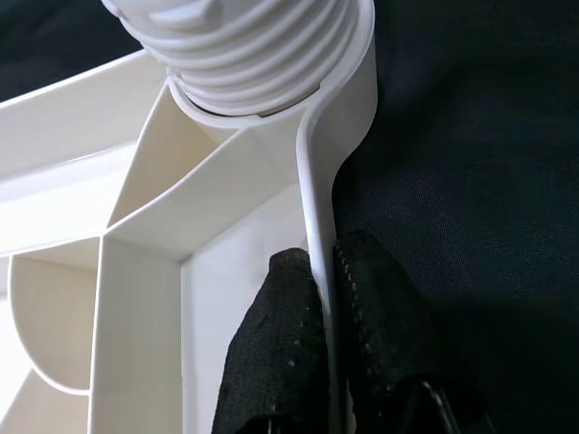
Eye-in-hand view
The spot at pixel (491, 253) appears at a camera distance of 10.1 cm.
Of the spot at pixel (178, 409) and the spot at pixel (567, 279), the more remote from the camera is the spot at pixel (178, 409).
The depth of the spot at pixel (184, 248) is 14.8 cm.
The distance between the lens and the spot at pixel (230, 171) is 12.2 cm.
